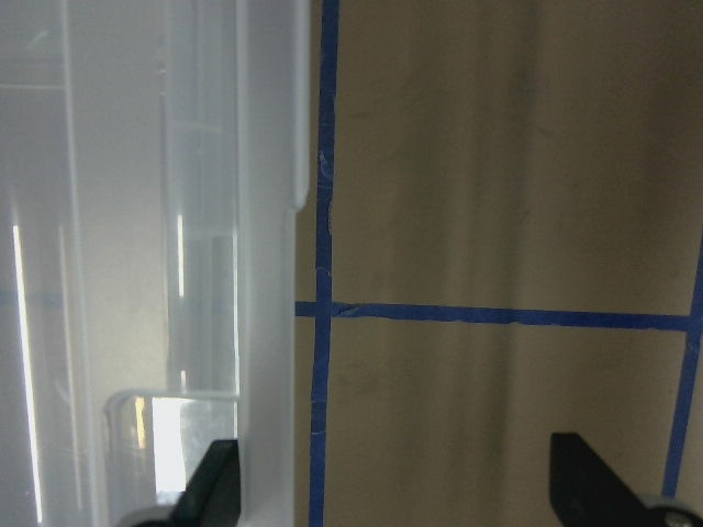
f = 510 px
How much distance separates the camera from the surface at x=592, y=167? In inches, please.
Answer: 12.1 in
If you measured straight from the surface at x=592, y=167 to the surface at x=357, y=405 with a ruler, what would you get? In inches, please.
Answer: 8.2 in
camera to the surface at x=508, y=303 distance pls
In inches, please.
Answer: 12.7 in
I need the actual distance from the surface at x=602, y=362 to the surface at x=508, y=303, not the on-screen one. In inches, please.
Answer: 2.9 in
Along the viewing direction, how far away is the surface at x=357, y=405? In inches, please.
Answer: 13.2 in
What's the camera's distance to the surface at x=301, y=282? In inches, please.
Answer: 12.6 in
